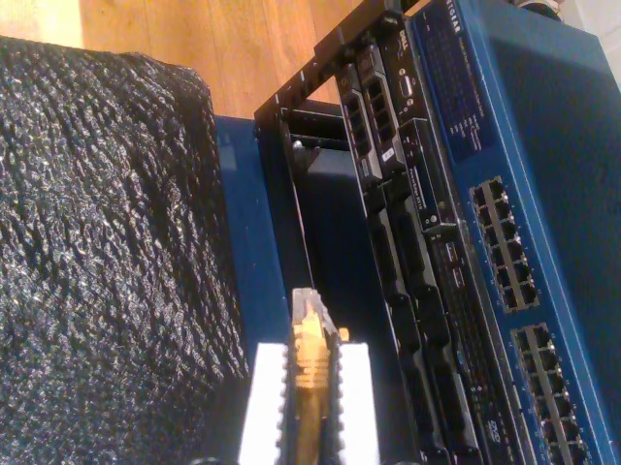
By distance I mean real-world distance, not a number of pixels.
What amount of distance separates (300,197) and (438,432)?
0.259m

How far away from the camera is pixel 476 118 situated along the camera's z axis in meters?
0.403

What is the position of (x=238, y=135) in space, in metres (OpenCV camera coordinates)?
(-0.081, -0.097, 0.605)

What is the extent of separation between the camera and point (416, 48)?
0.438 m

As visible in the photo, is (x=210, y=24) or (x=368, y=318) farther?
(x=210, y=24)

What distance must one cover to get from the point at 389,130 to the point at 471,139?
0.227 feet

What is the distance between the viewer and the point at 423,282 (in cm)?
42.8

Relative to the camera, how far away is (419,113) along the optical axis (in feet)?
1.408

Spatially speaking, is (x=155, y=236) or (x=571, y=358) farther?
(x=155, y=236)

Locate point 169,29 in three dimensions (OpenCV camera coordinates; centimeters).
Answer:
(-39.7, -53.9, 159.6)

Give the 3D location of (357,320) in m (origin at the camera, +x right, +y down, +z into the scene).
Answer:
(0.040, 0.090, 0.586)

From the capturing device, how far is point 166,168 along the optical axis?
0.478 meters

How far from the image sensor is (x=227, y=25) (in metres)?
1.726

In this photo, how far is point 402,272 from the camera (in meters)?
0.447

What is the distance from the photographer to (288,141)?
591 millimetres

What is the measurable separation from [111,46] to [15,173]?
1180mm

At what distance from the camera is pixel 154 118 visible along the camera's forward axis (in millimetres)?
482

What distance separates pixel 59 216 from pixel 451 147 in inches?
11.02

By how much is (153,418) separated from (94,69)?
269 mm

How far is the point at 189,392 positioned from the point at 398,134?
0.816 ft

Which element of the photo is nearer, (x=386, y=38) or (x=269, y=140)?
(x=386, y=38)

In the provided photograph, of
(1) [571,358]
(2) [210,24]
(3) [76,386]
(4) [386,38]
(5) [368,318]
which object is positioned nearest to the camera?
(1) [571,358]

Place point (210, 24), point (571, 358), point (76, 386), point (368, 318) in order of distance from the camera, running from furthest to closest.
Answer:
point (210, 24)
point (368, 318)
point (76, 386)
point (571, 358)
